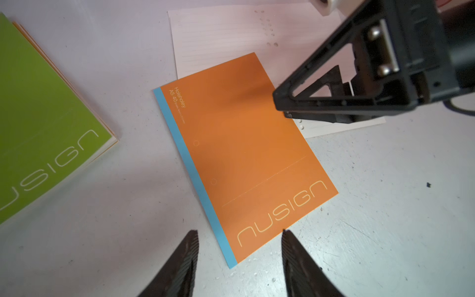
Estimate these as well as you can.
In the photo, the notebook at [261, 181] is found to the right of the gripper.
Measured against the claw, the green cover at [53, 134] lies left.
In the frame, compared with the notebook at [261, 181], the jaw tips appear lower.
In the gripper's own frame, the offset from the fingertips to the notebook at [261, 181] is 3 cm right, 4 cm down and 10 cm forward.
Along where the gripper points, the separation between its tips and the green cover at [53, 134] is 9 cm.
